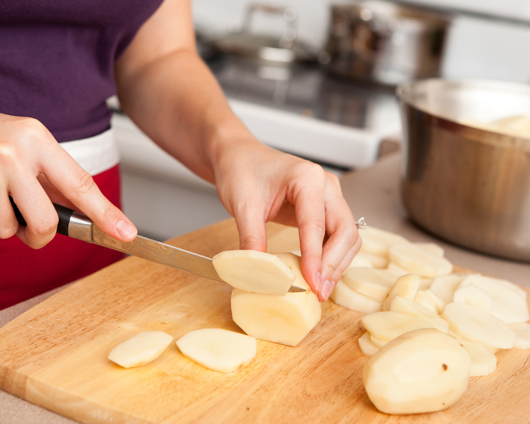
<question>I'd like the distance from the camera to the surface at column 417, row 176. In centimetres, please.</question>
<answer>Around 66.1 cm</answer>
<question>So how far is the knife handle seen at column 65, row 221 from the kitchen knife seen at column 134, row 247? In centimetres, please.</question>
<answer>Around 4.4 cm</answer>
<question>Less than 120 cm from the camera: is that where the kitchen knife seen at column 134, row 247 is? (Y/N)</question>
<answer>Y</answer>
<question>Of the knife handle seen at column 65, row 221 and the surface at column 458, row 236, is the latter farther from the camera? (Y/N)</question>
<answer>Y</answer>
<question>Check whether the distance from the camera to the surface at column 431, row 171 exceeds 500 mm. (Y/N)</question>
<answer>Y</answer>
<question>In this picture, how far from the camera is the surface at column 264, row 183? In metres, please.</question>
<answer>Around 0.560 m</answer>
